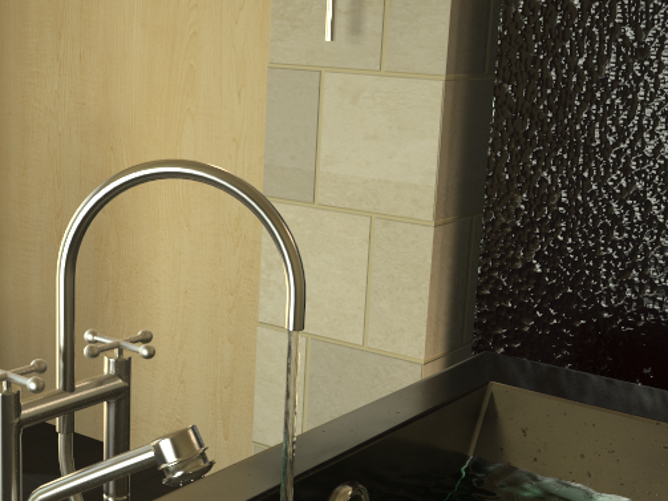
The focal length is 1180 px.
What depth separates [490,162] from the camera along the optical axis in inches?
97.5

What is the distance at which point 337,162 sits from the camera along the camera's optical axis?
8.74 ft

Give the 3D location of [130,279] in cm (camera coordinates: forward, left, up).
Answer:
(352, 61, -9)

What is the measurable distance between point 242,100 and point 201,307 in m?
0.61

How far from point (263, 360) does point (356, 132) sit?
0.62 meters

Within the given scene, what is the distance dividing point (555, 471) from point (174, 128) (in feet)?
5.83

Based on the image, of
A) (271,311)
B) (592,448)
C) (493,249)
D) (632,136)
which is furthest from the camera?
(271,311)

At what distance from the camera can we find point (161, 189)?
3404 millimetres

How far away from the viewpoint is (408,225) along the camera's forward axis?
259 centimetres

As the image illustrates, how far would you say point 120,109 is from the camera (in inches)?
136

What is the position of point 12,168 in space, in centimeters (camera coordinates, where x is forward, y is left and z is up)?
(375, 104, 27)

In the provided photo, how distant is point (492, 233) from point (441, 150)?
0.21 meters

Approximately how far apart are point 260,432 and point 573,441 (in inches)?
44.3

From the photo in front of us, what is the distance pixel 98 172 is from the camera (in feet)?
11.6

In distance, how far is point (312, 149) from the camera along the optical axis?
2.70 meters

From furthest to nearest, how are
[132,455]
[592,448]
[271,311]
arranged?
[271,311]
[592,448]
[132,455]

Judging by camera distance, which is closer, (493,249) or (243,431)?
(493,249)

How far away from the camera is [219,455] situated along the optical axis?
3.42m

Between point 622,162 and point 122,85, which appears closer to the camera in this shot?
point 622,162

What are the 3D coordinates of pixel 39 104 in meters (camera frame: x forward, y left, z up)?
(3.63, 0.92, 0.46)

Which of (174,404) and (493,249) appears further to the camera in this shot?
(174,404)

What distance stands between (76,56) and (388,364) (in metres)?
1.50

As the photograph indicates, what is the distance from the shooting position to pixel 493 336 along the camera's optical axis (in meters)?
2.53
